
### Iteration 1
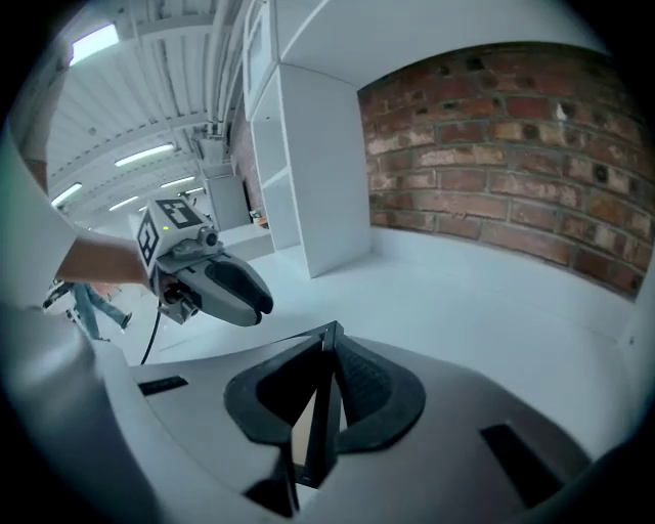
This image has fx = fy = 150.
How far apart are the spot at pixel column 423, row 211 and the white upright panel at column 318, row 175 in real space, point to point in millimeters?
304 mm.
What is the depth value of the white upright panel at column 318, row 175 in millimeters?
319 mm.
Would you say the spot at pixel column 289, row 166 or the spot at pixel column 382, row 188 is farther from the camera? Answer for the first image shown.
The spot at pixel column 382, row 188.
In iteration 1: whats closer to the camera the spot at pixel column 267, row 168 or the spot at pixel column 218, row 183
The spot at pixel column 267, row 168.

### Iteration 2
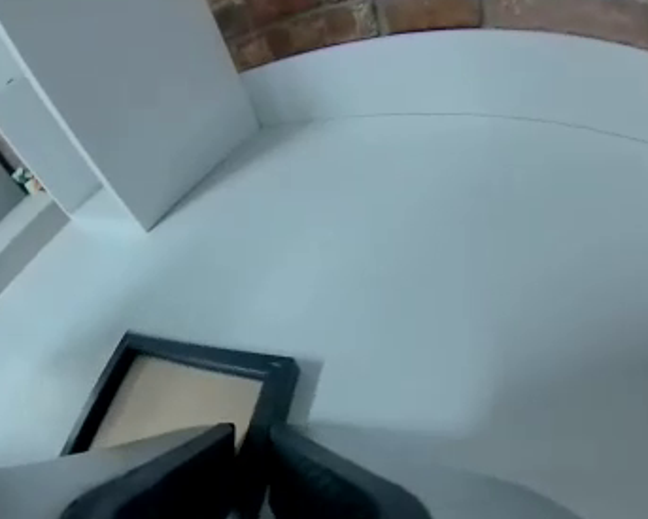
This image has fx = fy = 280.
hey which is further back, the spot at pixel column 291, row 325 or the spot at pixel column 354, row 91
The spot at pixel column 354, row 91.
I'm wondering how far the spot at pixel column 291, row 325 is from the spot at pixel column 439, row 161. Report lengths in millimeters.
179 mm.
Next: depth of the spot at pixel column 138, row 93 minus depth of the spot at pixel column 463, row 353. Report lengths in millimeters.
96 mm.
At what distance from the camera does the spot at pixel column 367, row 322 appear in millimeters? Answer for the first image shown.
235 mm.
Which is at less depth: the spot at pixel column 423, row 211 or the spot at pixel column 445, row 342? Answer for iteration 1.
The spot at pixel column 445, row 342.
